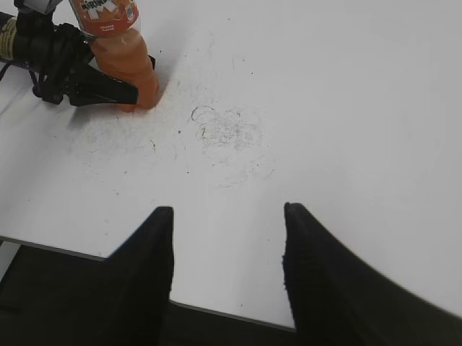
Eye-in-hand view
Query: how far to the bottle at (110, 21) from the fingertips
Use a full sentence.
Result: From the end effector fingertips to the bottle at (110, 21) it is 26.6 cm.
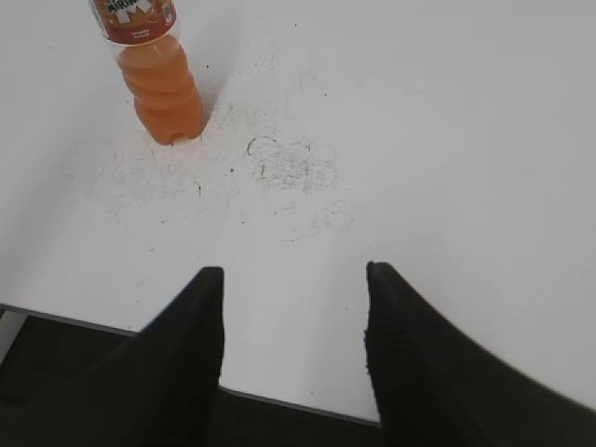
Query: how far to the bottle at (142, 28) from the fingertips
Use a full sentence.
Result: From the end effector fingertips to the bottle at (142, 28) it is 26.6 cm.
